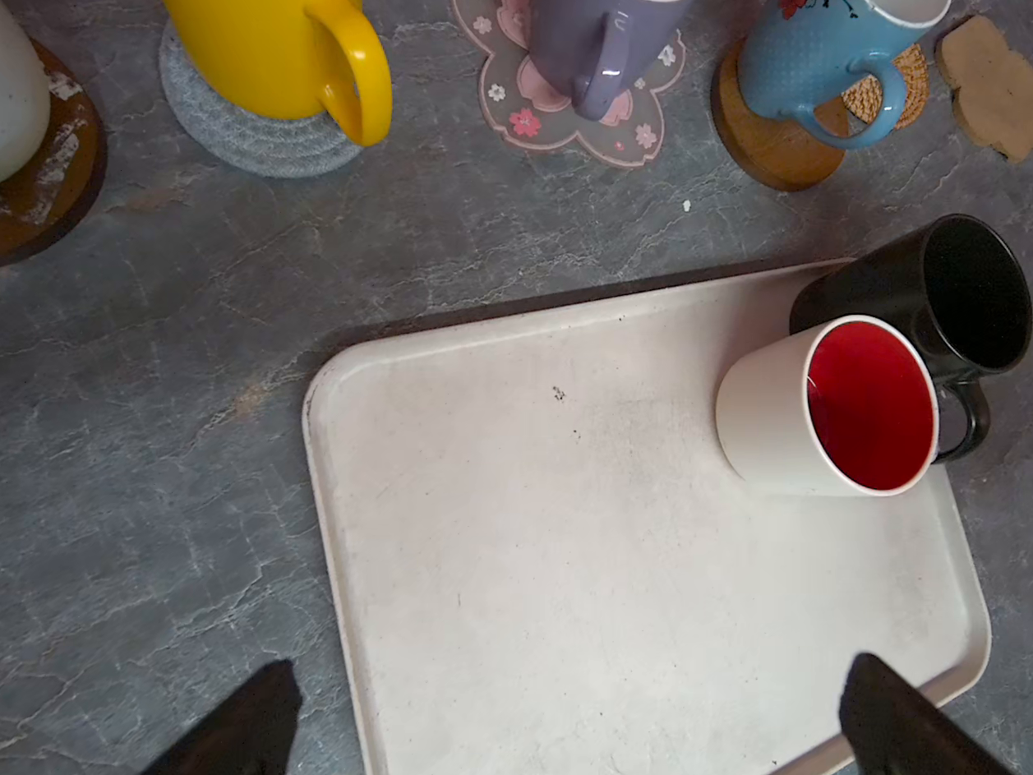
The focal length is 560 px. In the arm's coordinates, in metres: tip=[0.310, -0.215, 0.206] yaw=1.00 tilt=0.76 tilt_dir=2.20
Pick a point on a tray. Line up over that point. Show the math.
Tray: pixel (606, 620)
Spot straight below the gripper: (443, 571)
Error right in the image ≈ 0.086 m
Error up in the image ≈ -0.027 m
Image right, in the arm's axes = (cos(yaw), sin(yaw)) = (cos(1.00), sin(1.00)) = (0.540, 0.841)
Image up, in the arm's axes = (-sin(yaw), cos(yaw)) = (-0.841, 0.540)
Move = error right · image right + error up · image up = 0.086 · (0.540, 0.841) + (-0.027) · (-0.841, 0.540) = (0.069, 0.058) m
New position = tip + move = (0.310, -0.215) + (0.069, 0.058) = (0.379, -0.157) m
Length of the move = √(0.069² + 0.058²) = 0.090 m
Lined up before the move (within 0.02 m)? 0.090 ≥ 0.02, so no
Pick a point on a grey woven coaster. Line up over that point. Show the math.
Grey woven coaster: pixel (277, 148)
Spot straight below the gripper: (443, 571)
Error right in the image ≈ -0.094 m
Error up in the image ≈ 0.194 m
Image right, in the arm's axes = (cos(yaw), sin(yaw)) = (cos(1.00), sin(1.00)) = (0.540, 0.841)
Image up, in the arm's axes = (-sin(yaw), cos(yaw)) = (-0.841, 0.540)
Move = error right · image right + error up · image up = -0.094 · (0.540, 0.841) + 0.194 · (-0.841, 0.540) = (-0.214, 0.026) m
New position = tip + move = (0.310, -0.215) + (-0.214, 0.026) = (0.096, -0.189) m
Length of the move = √((-0.214)² + 0.026²) = 0.216 m
Lined up before the move (within 0.02 m)? 0.216 ≥ 0.02, so no
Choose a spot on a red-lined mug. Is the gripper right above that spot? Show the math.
Red-lined mug: pixel (847, 374)
Spot straight below the gripper: (443, 571)
Error right in the image ≈ 0.217 m
Error up in the image ≈ 0.099 m
Image right, in the arm's axes = (cos(yaw), sin(yaw)) = (cos(1.00), sin(1.00)) = (0.540, 0.841)
Image up, in the arm's axes = (-sin(yaw), cos(yaw)) = (-0.841, 0.540)
Move = error right · image right + error up · image up = 0.217 · (0.540, 0.841) + 0.099 · (-0.841, 0.540) = (0.034, 0.236) m
New position = tip + move = (0.310, -0.215) + (0.034, 0.236) = (0.344, 0.021) m
Length of the move = √(0.034² + 0.236²) = 0.238 m
Lined up (within 0.02 m)? 0.238 ≥ 0.02, so no
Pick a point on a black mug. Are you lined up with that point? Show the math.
Black mug: pixel (979, 302)
Spot straight below the gripper: (443, 571)
Error right in the image ≈ 0.290 m
Error up in the image ≈ 0.137 m
Image right, in the arm's axes = (cos(yaw), sin(yaw)) = (cos(1.00), sin(1.00)) = (0.540, 0.841)
Image up, in the arm's axes = (-sin(yaw), cos(yaw)) = (-0.841, 0.540)
Move = error right · image right + error up · image up = 0.290 · (0.540, 0.841) + 0.137 · (-0.841, 0.540) = (0.041, 0.318) m
New position = tip + move = (0.310, -0.215) + (0.041, 0.318) = (0.351, 0.103) m
Length of the move = √(0.041² + 0.318²) = 0.321 m
Lined up (within 0.02 m)? 0.321 ≥ 0.02, so no
